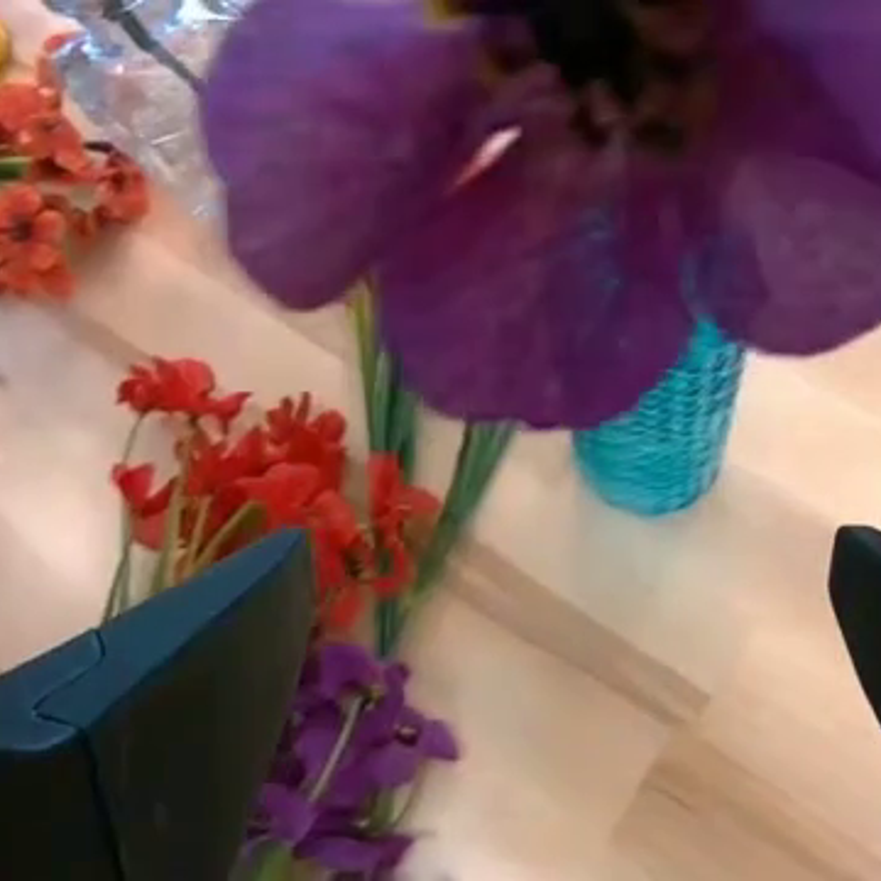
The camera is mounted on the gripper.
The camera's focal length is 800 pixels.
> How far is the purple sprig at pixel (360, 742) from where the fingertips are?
Roughly 17.2 cm.
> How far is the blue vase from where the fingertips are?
Roughly 13.4 cm.
